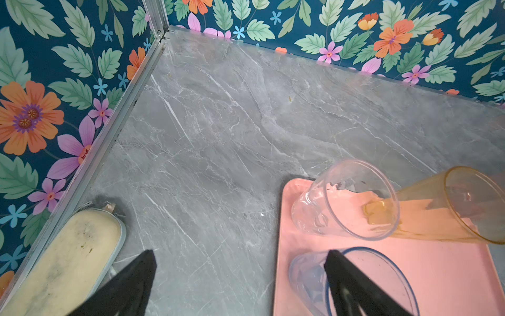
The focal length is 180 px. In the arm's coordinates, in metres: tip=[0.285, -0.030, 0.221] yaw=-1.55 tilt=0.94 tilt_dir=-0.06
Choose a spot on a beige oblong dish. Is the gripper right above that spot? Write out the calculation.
Beige oblong dish: at (68, 260)
Where the gripper would land: (229, 256)
Offset right in the picture ≈ -0.201 m
Offset up in the picture ≈ -0.003 m
Picture right, in the arm's axes = (cos(yaw), sin(yaw)) = (cos(-1.55), sin(-1.55)) = (0.021, -1.000)
Picture up, in the arm's axes = (-sin(yaw), cos(yaw)) = (1.000, 0.021)
Move = offset right · picture right + offset up · picture up = -0.201 · (0.021, -1.000) + (-0.003) · (1.000, 0.021) = (-0.007, 0.201) m
Target = tip + move = (0.285, -0.030) + (-0.007, 0.201) = (0.278, 0.171) m
Distance to move = √((-0.007)² + 0.201²) = 0.201 m
Lined up (within 0.02 m)? 0.201 ≥ 0.02, so no
